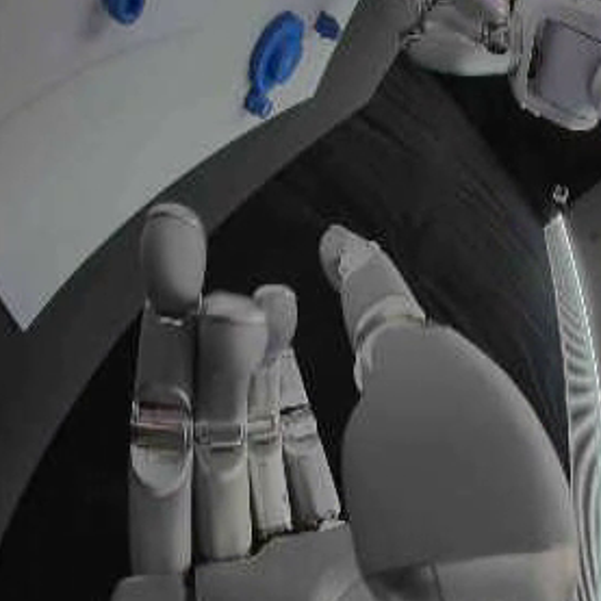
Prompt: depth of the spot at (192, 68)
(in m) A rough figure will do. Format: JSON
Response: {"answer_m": 0.17}

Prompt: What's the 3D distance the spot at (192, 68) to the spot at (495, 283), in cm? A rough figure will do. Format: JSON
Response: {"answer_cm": 142}

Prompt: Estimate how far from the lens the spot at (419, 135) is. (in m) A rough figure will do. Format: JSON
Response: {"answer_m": 1.52}

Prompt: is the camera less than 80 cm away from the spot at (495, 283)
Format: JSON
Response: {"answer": false}

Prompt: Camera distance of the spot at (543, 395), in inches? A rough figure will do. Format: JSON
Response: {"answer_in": 39}

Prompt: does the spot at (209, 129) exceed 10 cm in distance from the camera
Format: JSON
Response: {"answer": true}

